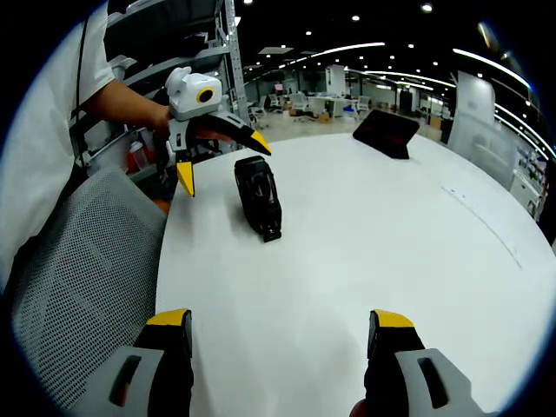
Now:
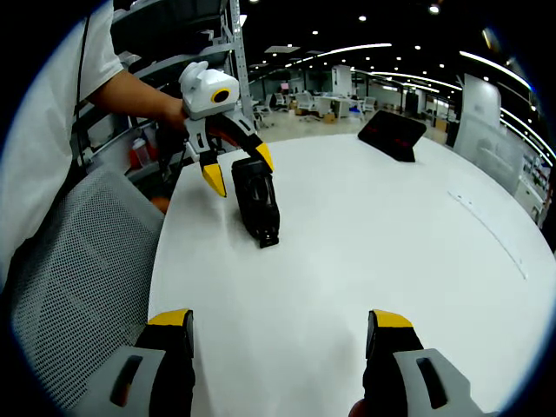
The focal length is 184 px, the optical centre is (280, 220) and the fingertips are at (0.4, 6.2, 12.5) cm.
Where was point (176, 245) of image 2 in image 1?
[180, 244]
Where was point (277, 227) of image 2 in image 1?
[279, 221]
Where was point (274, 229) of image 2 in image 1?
[276, 224]
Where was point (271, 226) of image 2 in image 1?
[273, 221]
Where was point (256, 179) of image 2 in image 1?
[259, 176]
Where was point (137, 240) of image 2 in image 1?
[141, 239]
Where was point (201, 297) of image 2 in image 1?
[201, 297]
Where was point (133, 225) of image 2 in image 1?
[136, 224]
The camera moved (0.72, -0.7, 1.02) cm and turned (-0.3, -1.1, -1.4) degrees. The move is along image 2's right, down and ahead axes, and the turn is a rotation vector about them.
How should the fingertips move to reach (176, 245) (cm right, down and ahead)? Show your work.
In image 1: (180, 244)
Lens distortion: too large to triangulate
Depth ≈ 23.1 cm
Right of the camera ≈ -14.7 cm
Down from the camera ≈ 3.5 cm
From the fingertips = (right, down, depth) - fingertips = (-14.7, 3.5, 23.1) - (0.4, 6.2, 12.5) = (-15.1, -2.7, 10.6) cm
If I closed now, would that point be between the fingertips? no
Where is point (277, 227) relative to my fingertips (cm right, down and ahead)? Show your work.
In image 1: (279, 221)
Lens distortion: small
Without the rotation = (279, 221) rotated by (0.3, 1.1, 1.4) degrees = (283, 220)
Parallax in y = 220 - 227 = -7 px, too small to triangulate
Depth ≈ 22.3 cm
Right of the camera = (x - centre x) * depth / focal length = (277 - 280) * 22.3 / 184 = -0.4 cm
Down from the camera = (y - centre y) * depth / focal length = (227 - 220) * 22.3 / 184 = 0.8 cm
From the fingertips = (right, down, depth) - fingertips = (-0.4, 0.8, 22.3) - (0.4, 6.2, 12.5) = (-0.8, -5.4, 9.8) cm
If I closed now, would that point be between the fingertips? no
